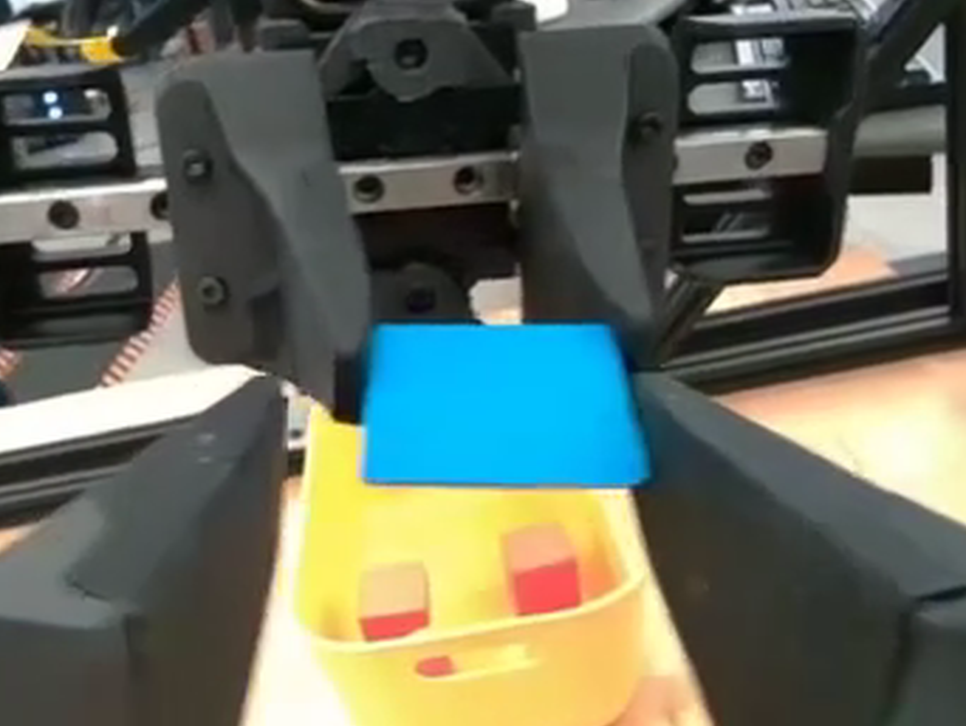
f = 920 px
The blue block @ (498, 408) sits 1.1 centimetres from the gripper's fingertips.
